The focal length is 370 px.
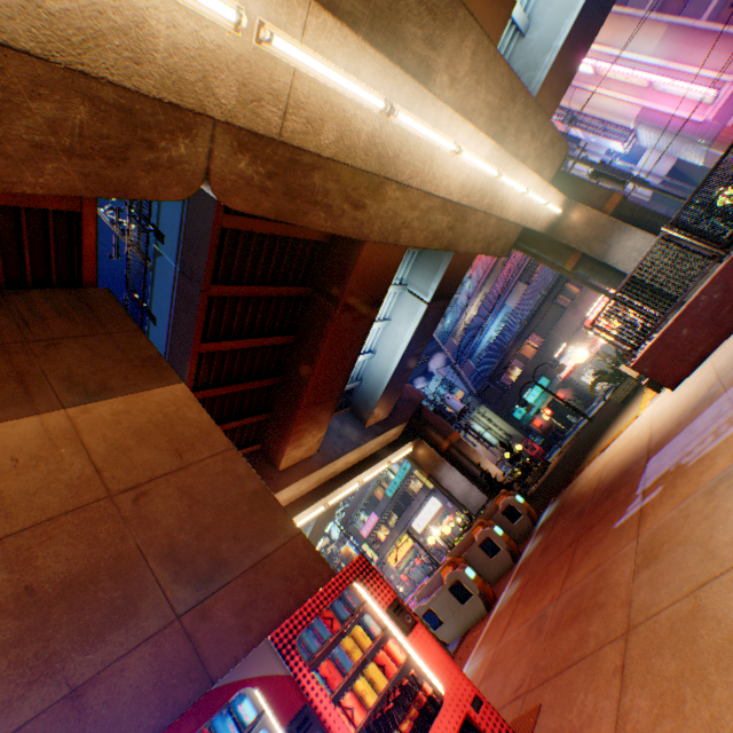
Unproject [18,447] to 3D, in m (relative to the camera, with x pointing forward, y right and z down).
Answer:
(4.04, -3.83, 0.89)

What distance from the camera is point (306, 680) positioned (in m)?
2.65

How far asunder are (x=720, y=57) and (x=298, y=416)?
30359 millimetres

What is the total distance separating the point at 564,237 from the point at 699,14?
18616 millimetres

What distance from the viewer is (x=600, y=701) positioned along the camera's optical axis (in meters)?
2.77

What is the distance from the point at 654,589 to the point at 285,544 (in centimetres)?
363

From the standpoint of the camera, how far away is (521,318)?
1153 inches

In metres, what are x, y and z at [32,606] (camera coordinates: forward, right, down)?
(3.05, -2.78, 2.00)

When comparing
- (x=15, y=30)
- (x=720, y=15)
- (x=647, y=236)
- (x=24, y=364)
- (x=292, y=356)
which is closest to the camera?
(x=15, y=30)

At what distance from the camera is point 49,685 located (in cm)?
274

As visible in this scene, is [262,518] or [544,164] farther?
[544,164]

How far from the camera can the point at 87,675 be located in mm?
2854

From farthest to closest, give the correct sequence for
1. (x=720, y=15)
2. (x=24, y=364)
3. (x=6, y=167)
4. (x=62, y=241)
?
(x=720, y=15) > (x=62, y=241) > (x=24, y=364) > (x=6, y=167)

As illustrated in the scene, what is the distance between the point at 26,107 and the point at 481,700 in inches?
277

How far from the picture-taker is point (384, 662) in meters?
3.05

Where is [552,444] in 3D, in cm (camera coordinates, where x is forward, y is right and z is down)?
(3045, 1546, 652)

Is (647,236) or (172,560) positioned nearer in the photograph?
(172,560)

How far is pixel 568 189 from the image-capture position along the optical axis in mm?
15273

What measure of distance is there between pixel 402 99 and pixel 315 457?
1296 centimetres

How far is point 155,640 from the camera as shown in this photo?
317 cm

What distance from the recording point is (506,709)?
3930 mm

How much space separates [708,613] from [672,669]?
450mm

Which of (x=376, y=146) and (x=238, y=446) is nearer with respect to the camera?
(x=376, y=146)
